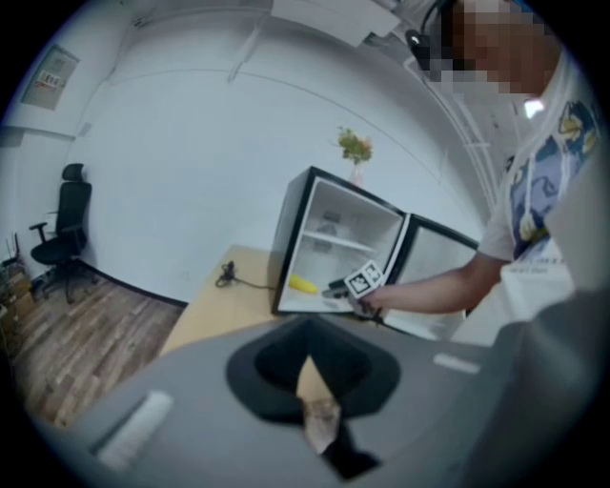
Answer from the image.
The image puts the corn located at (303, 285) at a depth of 0.570 m.
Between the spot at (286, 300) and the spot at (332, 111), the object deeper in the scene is the spot at (332, 111).
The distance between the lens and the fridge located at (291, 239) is 0.387 m.
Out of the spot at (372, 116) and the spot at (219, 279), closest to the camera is the spot at (219, 279).
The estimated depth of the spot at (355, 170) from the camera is 0.543 m.
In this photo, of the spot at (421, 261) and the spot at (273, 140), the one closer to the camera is the spot at (421, 261).
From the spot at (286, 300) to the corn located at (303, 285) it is 0.104 m.
